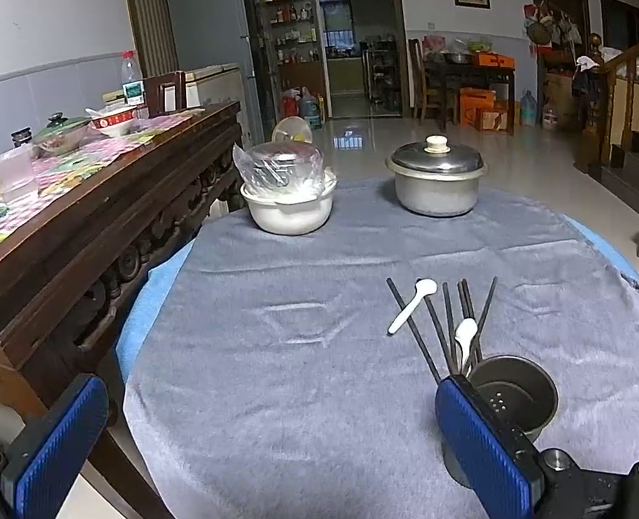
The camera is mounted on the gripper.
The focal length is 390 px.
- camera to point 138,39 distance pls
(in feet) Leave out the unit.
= 7.1
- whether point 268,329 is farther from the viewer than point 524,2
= No.
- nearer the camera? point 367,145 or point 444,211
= point 444,211
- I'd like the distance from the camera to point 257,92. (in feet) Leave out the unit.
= 9.4
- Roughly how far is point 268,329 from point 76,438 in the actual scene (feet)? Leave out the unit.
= 1.4
